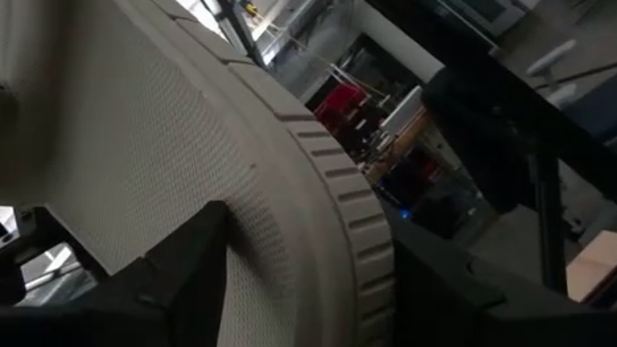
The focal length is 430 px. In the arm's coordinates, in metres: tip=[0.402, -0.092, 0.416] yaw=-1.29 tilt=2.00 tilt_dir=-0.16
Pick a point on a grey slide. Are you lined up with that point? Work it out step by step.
Grey slide: at (209, 140)
Spot straight below the gripper: (295, 227)
Error right in the image: about -0.002 m
Error up in the image: about -0.013 m, after correcting for the viewing angle (in raw pixels, the point is above the landing spot)
Image right, in the arm's axes = (cos(yaw), sin(yaw)) = (cos(-1.29), sin(-1.29)) = (0.277, -0.961)
Image up, in the arm's axes = (-sin(yaw), cos(yaw)) = (0.961, 0.277)
Move = error right * image right + error up * image up = -0.002 * (0.277, -0.961) + (-0.013) * (0.961, 0.277) = (-0.013, -0.002) m
New position = tip + move = (0.402, -0.092) + (-0.013, -0.002) = (0.389, -0.094) m
Distance to move = sqrt((-0.013)^2 + (-0.002)^2) = 0.013 m
Lined up (within 0.02 m)? 0.013 < 0.02, so yes
